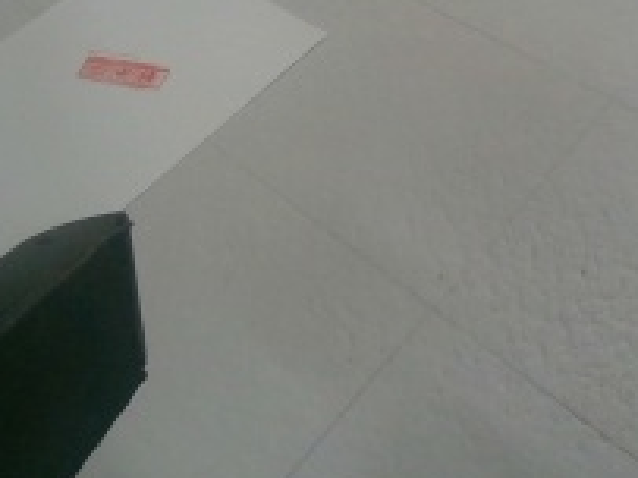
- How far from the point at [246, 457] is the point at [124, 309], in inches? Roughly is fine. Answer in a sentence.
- It's about 4 inches.
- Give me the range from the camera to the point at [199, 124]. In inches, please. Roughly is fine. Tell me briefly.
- 9 inches from the camera.
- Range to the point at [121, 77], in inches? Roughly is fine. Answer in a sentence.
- I'd say 10 inches.
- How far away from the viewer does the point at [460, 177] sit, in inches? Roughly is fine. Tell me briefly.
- 8 inches or so.
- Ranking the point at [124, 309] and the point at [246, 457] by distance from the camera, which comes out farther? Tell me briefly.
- Farther: the point at [246, 457]
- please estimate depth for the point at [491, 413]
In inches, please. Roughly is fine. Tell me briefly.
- Somewhere near 7 inches.
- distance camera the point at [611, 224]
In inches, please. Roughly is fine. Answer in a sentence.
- The depth is 7 inches.
